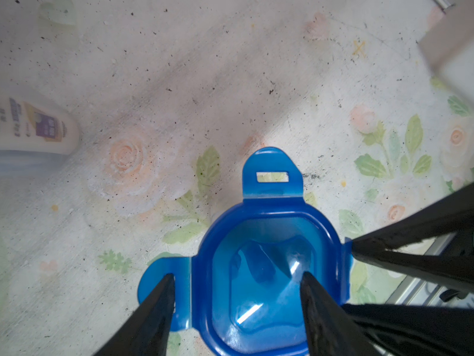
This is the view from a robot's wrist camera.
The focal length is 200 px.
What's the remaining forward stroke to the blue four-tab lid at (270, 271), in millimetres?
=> About 8 millimetres.
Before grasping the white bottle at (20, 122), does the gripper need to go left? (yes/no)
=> yes
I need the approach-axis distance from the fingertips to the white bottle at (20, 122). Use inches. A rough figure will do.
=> 3 inches from the fingertips.
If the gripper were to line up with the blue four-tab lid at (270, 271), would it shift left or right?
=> Right!
